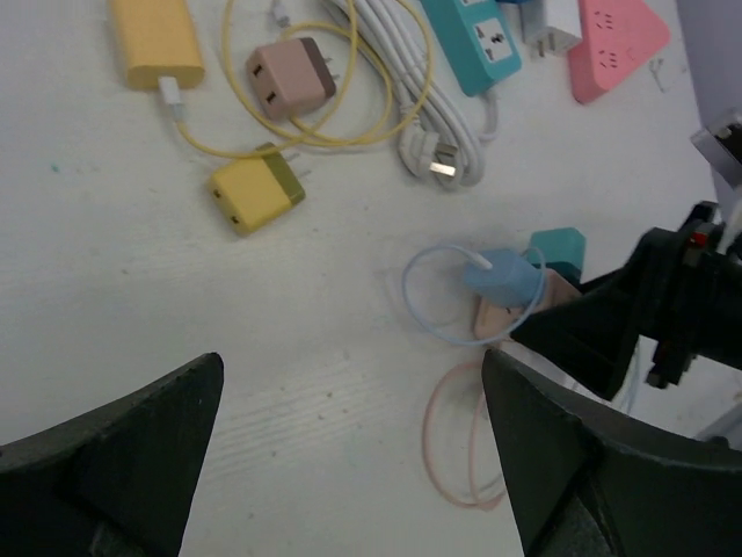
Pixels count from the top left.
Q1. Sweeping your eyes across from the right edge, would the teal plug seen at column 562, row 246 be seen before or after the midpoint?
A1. before

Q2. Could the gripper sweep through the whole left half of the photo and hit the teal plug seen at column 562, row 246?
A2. no

